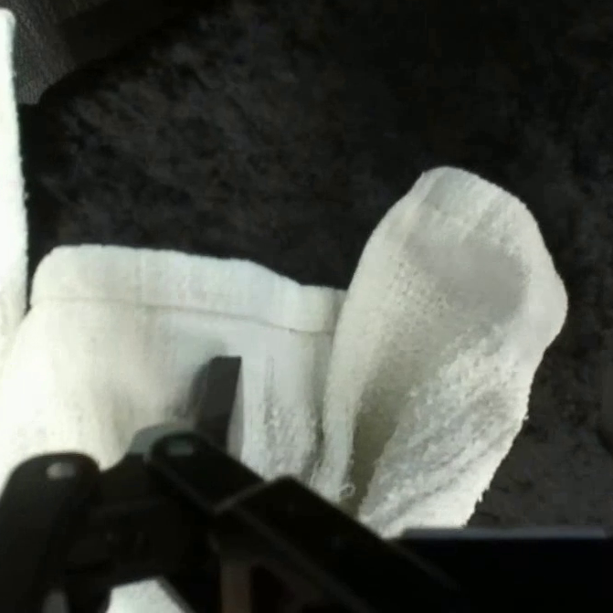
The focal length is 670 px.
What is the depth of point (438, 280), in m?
0.17
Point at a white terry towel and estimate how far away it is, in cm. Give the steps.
Location: (390, 364)
Endpoints: (33, 286), (534, 371)
Size in the image = sqrt((534 - 33)**2 + (371 - 286)**2) = 508 px
Physical size ~ 13.2 cm
Distance from the camera = focal length * physical size / size in the image = 670 * 13.2 / 508 = 17.4 cm
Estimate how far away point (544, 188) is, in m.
0.20
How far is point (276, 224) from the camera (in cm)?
19.6
